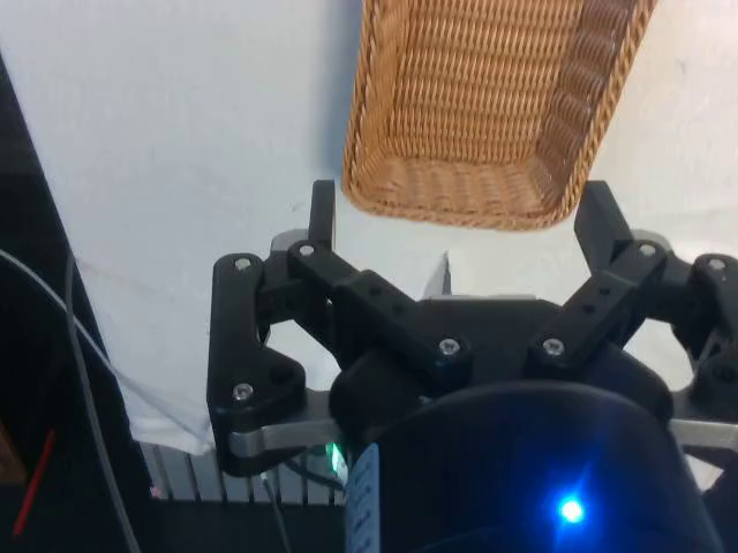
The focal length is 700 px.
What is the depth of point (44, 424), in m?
1.470
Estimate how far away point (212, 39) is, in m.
0.549
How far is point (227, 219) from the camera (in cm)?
67.6
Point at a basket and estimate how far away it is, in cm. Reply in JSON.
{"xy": [486, 98], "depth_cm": 56.5}
